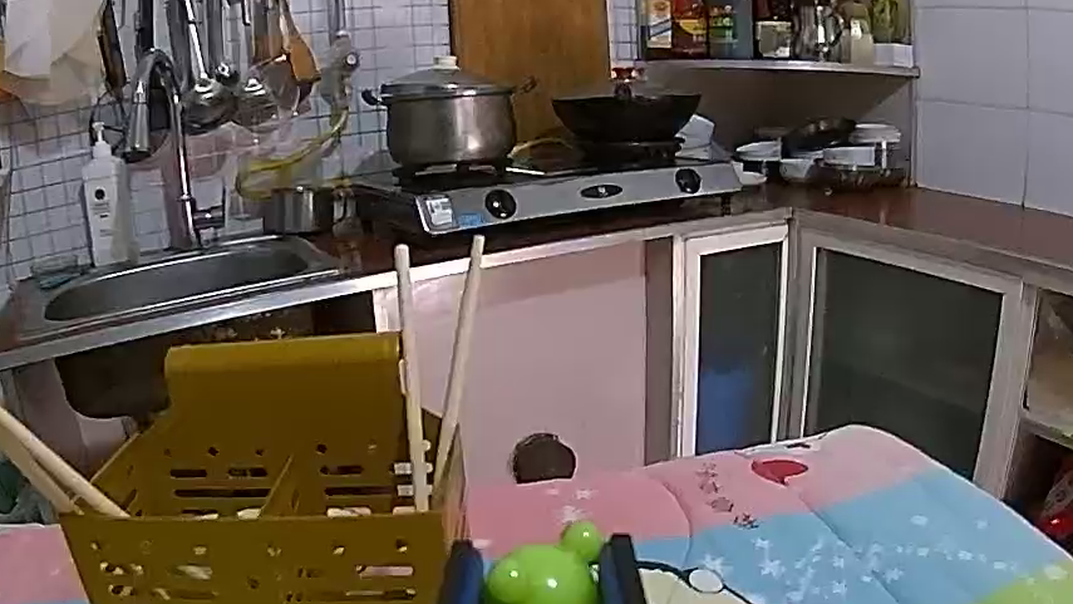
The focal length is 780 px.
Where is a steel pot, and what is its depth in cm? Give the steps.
Location: (446, 119)
Endpoints: (387, 115), (512, 108)
Size in the image = √((512 - 387)² + (115 - 108)²) = 125 px
Actual size ≈ 23.0 cm
Depth = focal length · actual size / size in the image = 780 · 23.0 / 125 = 143.5 cm
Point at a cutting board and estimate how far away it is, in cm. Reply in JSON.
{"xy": [530, 11], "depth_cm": 173.2}
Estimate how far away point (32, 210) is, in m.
1.311
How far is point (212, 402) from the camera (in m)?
0.313
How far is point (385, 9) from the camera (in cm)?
157.7
